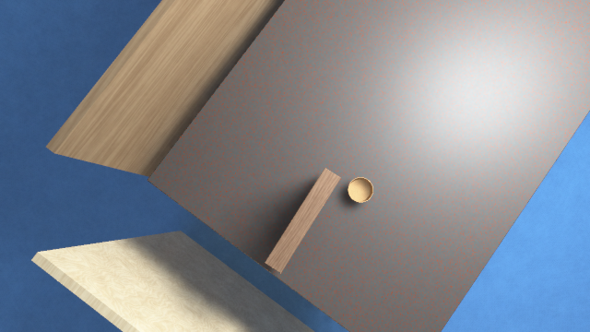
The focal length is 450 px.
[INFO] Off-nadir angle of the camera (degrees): 6
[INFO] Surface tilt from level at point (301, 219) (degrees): 0
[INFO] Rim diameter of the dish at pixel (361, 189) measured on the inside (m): 0.061
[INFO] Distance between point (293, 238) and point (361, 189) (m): 0.268
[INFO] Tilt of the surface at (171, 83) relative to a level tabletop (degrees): 90
